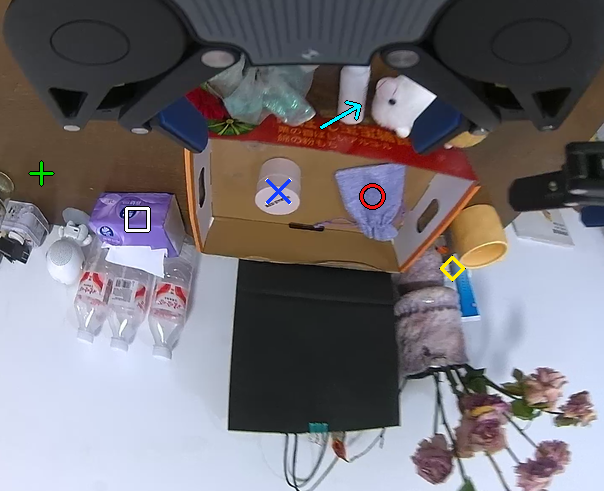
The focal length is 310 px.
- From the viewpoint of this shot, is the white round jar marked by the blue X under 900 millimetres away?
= Yes
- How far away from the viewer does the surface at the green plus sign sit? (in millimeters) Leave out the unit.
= 389
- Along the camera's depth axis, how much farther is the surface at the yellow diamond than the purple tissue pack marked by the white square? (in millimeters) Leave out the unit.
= 204
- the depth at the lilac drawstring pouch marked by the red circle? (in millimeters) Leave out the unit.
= 431
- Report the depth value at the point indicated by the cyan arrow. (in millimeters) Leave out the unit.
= 292
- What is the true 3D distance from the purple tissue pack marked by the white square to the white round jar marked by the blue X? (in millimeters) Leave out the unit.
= 219
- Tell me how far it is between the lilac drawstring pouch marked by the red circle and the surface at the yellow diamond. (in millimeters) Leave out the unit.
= 315
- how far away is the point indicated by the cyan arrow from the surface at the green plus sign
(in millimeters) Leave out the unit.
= 515
